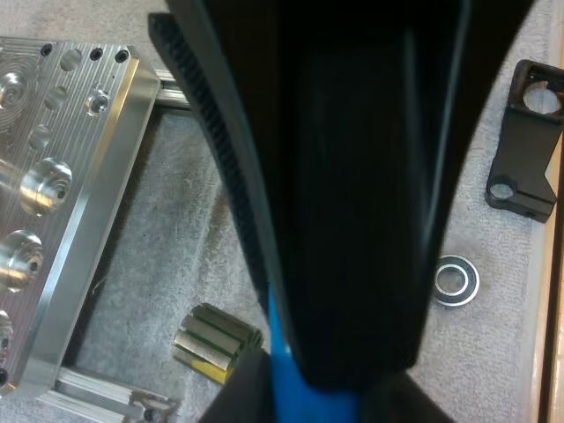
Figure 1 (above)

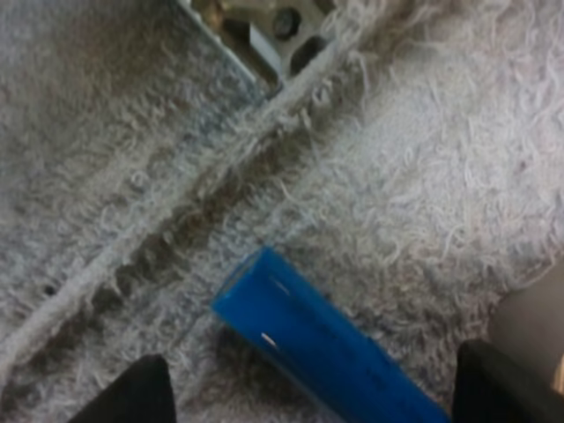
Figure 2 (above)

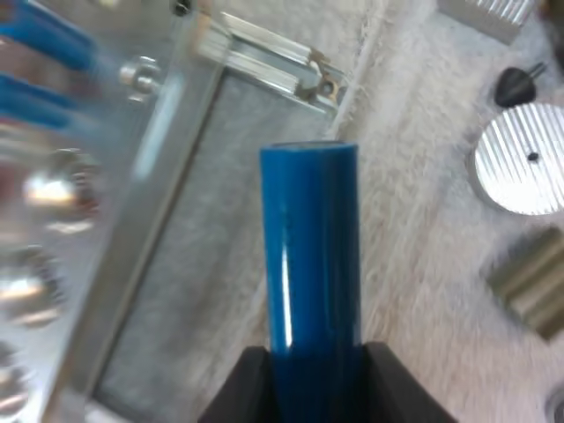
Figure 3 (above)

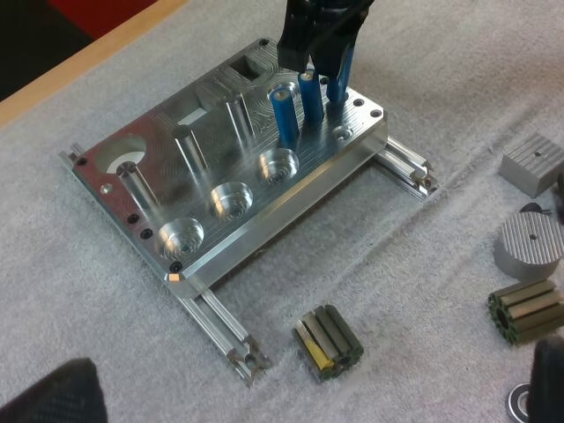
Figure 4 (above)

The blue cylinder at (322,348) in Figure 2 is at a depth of 10.7 centimeters.
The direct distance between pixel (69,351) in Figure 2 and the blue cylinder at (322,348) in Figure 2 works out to 5.5 centimeters.
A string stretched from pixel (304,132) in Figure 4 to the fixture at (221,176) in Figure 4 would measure 8.1 centimeters.
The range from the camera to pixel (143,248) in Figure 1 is 37.7 centimeters.
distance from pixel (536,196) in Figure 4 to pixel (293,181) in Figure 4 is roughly 20.7 centimeters
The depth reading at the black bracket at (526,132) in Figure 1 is 31.6 centimeters.
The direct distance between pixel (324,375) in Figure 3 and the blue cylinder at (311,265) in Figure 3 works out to 1.8 centimeters.
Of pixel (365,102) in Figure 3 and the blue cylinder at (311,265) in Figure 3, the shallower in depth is the blue cylinder at (311,265) in Figure 3.
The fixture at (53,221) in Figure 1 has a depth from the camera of 33.7 centimeters.
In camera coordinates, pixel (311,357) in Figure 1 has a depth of 7.4 centimeters.
